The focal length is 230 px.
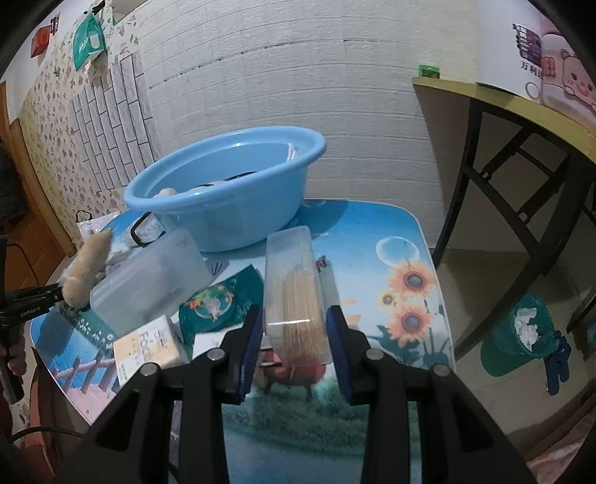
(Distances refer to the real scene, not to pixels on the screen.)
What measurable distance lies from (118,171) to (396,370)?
1.251m

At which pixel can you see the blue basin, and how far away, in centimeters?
(223, 194), 16.2 centimeters

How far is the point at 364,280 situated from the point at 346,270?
2.1 cm

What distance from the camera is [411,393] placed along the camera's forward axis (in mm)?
61

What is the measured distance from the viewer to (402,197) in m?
0.736

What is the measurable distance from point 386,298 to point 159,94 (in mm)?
920

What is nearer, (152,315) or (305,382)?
(305,382)

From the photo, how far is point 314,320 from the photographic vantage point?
104mm

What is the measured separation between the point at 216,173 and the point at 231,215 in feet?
0.634

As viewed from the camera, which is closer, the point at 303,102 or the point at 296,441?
the point at 296,441

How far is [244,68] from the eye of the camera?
0.513 m

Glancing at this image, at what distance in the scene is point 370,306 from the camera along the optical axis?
0.596 ft

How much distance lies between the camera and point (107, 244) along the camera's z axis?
0.216 metres

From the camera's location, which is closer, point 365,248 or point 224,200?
point 224,200

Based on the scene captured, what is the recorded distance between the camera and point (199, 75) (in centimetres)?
52.7

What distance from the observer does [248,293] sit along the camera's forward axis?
19.7 cm

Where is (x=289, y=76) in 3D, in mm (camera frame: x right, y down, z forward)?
(-17, -509, 524)

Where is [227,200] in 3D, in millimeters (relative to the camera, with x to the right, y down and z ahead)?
(-57, -43, 184)

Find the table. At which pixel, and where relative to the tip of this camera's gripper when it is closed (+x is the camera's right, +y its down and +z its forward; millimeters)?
(409, 238), offset (132, -52, 112)
